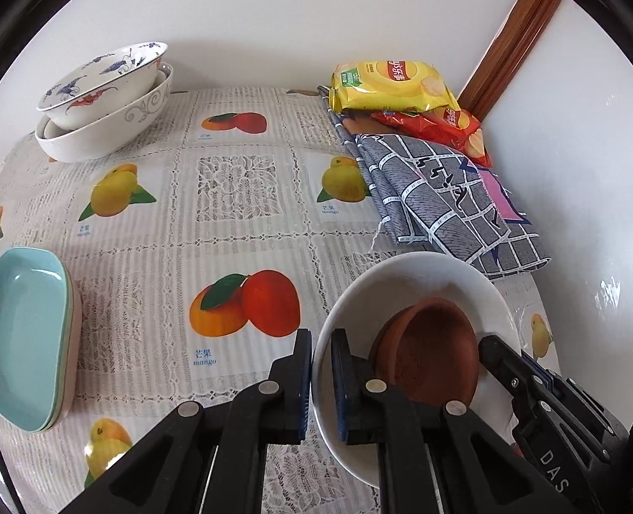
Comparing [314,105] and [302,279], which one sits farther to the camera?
[314,105]

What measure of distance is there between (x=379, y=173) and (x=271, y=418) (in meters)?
0.247

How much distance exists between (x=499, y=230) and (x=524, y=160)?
0.281 m

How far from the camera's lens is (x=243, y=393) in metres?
0.070

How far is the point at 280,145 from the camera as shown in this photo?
282 mm

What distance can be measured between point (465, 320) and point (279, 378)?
9.8 centimetres

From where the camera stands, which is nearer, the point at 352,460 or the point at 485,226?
the point at 352,460

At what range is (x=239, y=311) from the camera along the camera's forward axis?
184 millimetres

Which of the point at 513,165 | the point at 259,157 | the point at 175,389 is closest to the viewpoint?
the point at 175,389

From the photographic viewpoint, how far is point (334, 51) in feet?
1.114

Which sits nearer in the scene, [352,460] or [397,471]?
[397,471]

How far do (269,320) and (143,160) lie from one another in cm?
21.7

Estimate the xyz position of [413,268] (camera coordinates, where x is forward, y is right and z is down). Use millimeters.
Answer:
(126, 49, 6)

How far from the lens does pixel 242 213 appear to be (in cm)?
22.5

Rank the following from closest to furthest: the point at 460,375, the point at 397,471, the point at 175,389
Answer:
the point at 397,471 < the point at 460,375 < the point at 175,389

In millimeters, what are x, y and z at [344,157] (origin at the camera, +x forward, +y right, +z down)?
(291, 33, -119)

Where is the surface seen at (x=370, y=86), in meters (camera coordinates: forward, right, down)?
(0.296, 0.072, -0.234)

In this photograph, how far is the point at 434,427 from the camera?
0.192ft

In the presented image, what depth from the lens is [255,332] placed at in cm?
18.0

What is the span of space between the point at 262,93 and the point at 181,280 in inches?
12.58

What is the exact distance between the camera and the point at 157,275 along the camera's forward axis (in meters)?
0.178

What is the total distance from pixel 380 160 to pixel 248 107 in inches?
8.18

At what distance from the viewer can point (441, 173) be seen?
277mm
